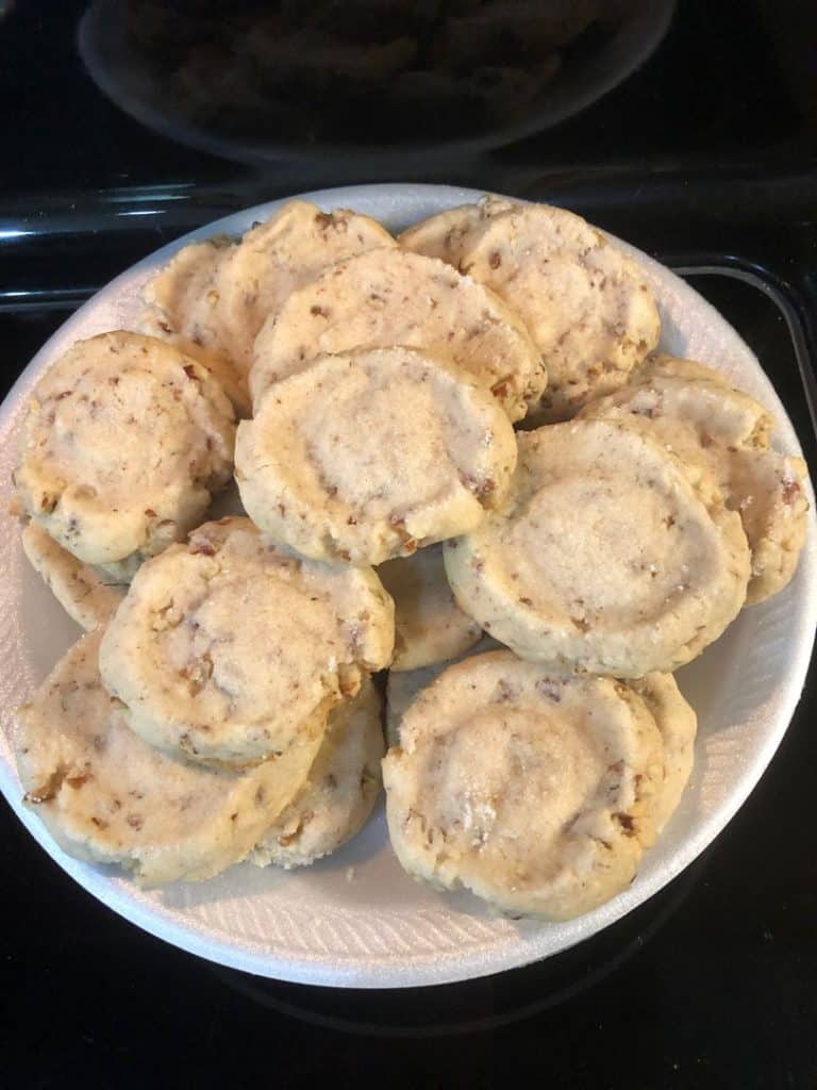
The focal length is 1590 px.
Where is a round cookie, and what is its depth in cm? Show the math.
Position in the image: (140, 783)
Edges: (18, 733), (263, 831)
Apparent size = √((263 − 18)² + (831 − 733)²) = 264 px
Physical size ≈ 6.9 cm
Distance = focal length × physical size / apparent size = 1590 × 6.9 / 264 = 41.6 cm
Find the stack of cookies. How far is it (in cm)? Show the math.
Position in the image: (397, 552)
Edges: (20, 711), (795, 460)
Apparent size = √((795 − 20)² + (711 − 460)²) = 815 px
Physical size ≈ 21.5 cm
Distance = focal length × physical size / apparent size = 1590 × 21.5 / 815 = 41.9 cm
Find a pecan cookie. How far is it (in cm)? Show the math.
Position in the image: (603, 554)
Edges: (447, 545), (747, 562)
Apparent size = √((747 − 447)² + (562 − 545)²) = 300 px
Physical size ≈ 7.8 cm
Distance = focal length × physical size / apparent size = 1590 × 7.8 / 300 = 41.3 cm
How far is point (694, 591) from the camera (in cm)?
40.5
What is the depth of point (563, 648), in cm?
40.8
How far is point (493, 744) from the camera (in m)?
0.419
